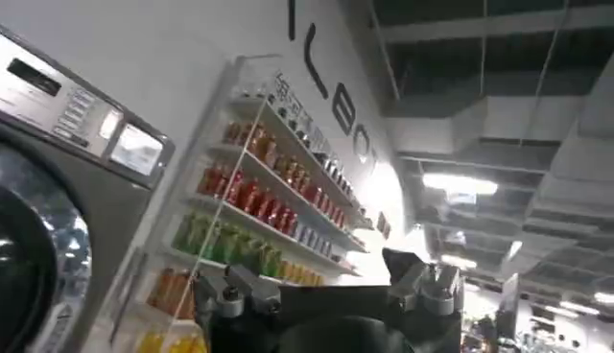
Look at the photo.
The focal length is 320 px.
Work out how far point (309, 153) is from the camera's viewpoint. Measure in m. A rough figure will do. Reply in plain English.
About 2.5 metres from the camera.
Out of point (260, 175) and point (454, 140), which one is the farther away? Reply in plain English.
point (454, 140)
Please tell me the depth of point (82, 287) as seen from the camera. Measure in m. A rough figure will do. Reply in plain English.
Somewhere near 0.7 metres.
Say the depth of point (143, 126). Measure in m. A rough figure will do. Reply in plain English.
Somewhere near 0.7 metres.
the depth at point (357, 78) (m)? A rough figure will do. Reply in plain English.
I'd say 3.9 metres.
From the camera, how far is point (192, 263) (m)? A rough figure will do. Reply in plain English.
Maybe 1.8 metres.
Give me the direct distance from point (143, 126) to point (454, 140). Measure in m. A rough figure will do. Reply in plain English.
Straight line: 4.8 metres.
